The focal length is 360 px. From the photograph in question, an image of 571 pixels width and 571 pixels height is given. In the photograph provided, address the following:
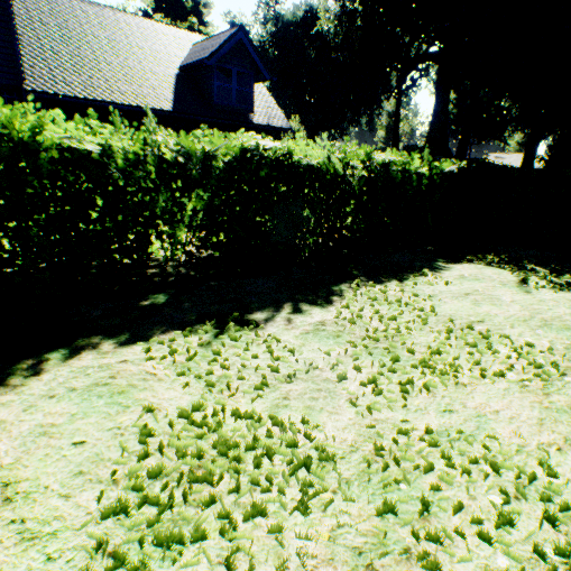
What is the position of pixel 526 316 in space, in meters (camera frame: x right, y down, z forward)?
(3.64, 0.48, 5.19)

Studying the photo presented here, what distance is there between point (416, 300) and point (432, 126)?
4060cm

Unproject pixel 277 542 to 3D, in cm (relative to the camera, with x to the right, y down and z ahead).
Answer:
(-4, 144, 200)

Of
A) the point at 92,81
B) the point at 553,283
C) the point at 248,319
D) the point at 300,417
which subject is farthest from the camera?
the point at 92,81

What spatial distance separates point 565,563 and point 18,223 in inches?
235

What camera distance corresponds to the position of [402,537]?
82.7 inches

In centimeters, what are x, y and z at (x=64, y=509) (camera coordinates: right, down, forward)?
(-126, 129, 212)

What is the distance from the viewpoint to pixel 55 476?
2321 mm

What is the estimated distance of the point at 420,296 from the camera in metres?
5.84

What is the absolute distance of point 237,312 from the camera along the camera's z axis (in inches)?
196

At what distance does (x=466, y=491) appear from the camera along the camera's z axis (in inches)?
95.4

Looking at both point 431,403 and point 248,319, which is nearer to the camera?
point 431,403

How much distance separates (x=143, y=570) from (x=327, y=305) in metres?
3.96

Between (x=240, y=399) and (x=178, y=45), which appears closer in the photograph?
(x=240, y=399)

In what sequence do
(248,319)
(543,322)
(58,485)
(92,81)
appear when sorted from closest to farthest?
(58,485), (248,319), (543,322), (92,81)

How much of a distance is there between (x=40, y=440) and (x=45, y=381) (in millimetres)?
795

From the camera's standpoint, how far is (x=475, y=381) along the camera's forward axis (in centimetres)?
371

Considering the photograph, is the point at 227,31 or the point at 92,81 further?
the point at 227,31

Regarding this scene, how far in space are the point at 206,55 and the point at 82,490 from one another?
53.2 feet

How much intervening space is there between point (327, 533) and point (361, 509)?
0.34m

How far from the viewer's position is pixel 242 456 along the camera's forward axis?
2558mm

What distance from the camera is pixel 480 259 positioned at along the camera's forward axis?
27.7 ft

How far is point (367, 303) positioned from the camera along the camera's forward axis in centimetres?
546
